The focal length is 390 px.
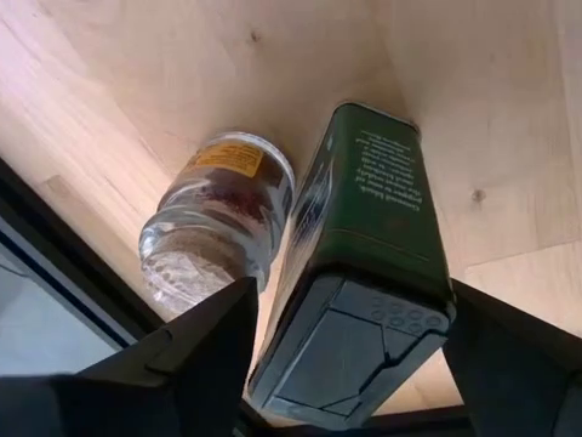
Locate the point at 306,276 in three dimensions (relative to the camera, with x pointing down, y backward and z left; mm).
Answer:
(11, -72, -3)

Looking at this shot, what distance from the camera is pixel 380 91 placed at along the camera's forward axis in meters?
0.127

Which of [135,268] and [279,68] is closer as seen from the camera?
[279,68]

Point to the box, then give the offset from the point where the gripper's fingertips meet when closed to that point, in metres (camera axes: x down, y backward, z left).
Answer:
(367, 243), offset (-0.015, 0.034, 0.002)

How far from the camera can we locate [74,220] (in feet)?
0.613

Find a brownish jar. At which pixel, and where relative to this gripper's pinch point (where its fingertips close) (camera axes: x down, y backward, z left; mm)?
(216, 208), offset (-23, -3, 38)

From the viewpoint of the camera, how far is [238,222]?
0.365 ft

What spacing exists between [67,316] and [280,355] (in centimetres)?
19.3

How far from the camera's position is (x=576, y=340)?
6.2 cm

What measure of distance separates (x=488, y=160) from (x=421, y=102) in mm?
33

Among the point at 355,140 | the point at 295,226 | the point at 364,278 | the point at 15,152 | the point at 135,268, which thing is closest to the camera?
the point at 364,278

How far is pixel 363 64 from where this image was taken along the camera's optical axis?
12.3 centimetres

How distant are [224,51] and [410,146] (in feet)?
0.218

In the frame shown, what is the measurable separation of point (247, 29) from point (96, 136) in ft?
0.247

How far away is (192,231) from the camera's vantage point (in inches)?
4.22

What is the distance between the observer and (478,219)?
14.9 centimetres

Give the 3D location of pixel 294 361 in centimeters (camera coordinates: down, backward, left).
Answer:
(3.0, -8.3, -0.1)

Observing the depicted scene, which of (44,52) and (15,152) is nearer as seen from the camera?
(44,52)

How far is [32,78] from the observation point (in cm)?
14.5
